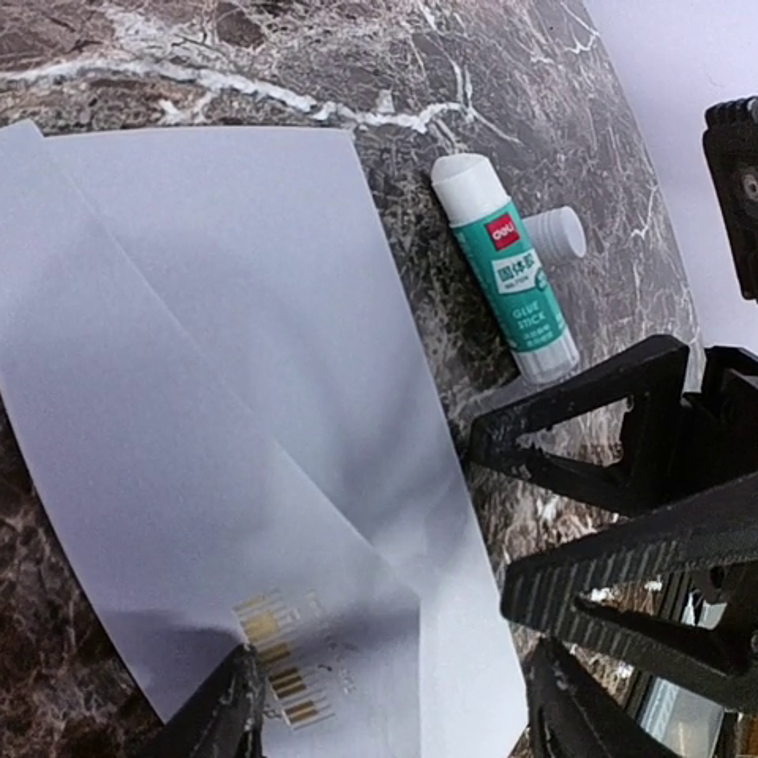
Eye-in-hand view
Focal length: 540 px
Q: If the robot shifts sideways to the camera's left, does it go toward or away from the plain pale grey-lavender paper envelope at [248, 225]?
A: toward
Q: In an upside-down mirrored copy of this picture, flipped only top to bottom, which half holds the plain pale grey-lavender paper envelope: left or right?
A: left
